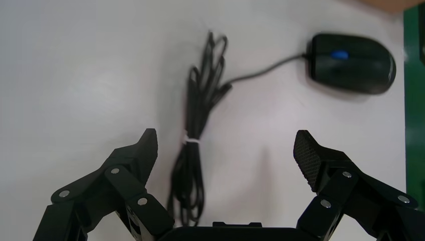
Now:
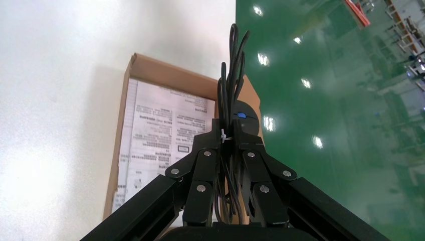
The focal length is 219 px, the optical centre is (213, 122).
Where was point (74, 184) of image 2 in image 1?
out of view
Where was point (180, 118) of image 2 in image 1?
out of view
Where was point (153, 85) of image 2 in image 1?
out of view
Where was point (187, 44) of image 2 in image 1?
out of view
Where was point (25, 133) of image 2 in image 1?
out of view
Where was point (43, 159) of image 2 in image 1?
out of view
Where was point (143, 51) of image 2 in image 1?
out of view
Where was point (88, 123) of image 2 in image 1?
out of view
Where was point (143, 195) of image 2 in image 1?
on the gripper
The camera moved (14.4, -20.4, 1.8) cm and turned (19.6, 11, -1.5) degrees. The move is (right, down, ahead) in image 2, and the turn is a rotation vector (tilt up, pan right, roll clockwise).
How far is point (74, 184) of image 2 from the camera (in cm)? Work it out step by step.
Same point in image 1: out of view, so can't triangulate
Estimated depth ≈ 25.1 cm
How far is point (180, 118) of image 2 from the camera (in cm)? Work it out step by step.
Same point in image 1: out of view, so can't triangulate
Estimated depth ≈ 35.1 cm
